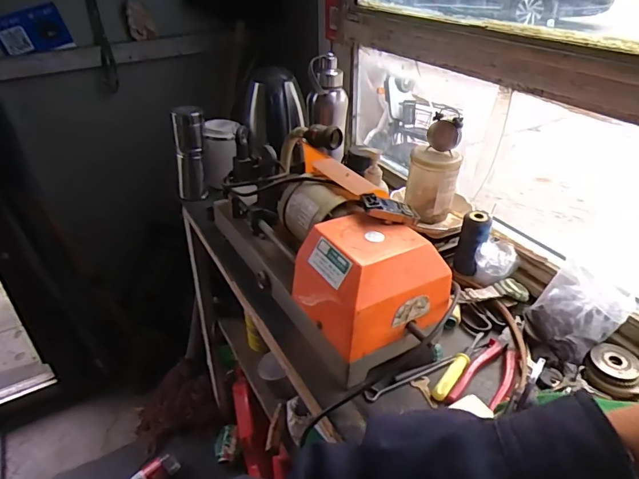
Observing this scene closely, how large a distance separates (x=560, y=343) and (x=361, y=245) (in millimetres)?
299

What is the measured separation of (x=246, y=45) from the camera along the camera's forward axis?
107.9cm

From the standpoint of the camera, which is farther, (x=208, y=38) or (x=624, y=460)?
(x=208, y=38)

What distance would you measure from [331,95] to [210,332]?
2.319 feet

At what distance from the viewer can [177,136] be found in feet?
2.849

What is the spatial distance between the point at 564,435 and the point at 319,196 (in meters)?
0.445

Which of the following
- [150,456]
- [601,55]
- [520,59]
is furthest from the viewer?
[150,456]

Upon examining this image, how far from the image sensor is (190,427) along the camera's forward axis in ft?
4.046

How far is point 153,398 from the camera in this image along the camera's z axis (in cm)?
127.2

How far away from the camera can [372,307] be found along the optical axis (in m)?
0.493

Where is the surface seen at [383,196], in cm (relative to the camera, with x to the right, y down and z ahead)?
(8.5, -5.7, 58.8)

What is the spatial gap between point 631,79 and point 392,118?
2017 mm

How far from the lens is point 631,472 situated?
7.19 inches

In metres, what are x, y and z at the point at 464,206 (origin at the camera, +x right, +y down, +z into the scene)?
(0.252, -0.058, 0.768)

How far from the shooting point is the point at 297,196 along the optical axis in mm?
634

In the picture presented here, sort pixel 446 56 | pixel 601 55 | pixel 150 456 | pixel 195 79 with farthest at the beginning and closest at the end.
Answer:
1. pixel 150 456
2. pixel 195 79
3. pixel 446 56
4. pixel 601 55

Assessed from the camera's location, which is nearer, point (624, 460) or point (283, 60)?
point (624, 460)

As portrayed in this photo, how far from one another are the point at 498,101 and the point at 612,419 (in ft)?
1.800

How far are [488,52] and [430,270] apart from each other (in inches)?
12.89

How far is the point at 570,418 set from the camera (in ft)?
0.693

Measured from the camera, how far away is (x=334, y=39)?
2.997 ft

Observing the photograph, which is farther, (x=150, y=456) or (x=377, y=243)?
(x=150, y=456)

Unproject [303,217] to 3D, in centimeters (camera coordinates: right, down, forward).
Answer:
(-2.2, -3.0, 61.1)
